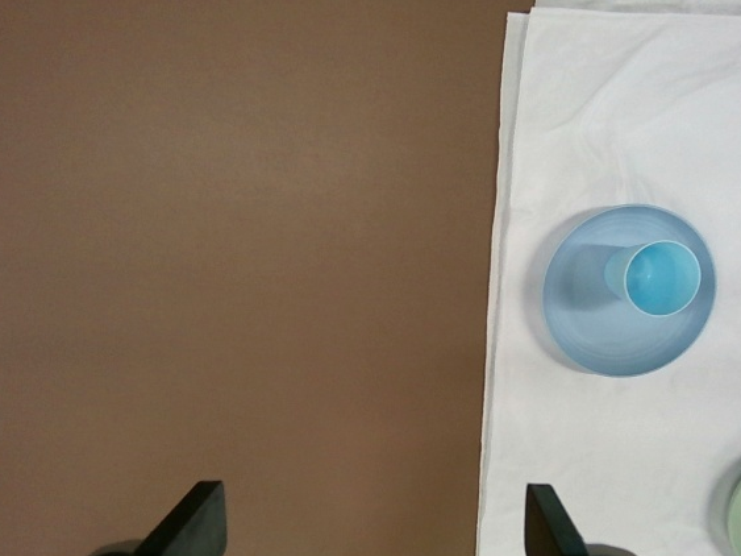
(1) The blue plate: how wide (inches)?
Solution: 8.4 in.
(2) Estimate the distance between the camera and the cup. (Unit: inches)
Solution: 21.4 in.
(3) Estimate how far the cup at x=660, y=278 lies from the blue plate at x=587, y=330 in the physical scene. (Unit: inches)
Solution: 3.8 in.
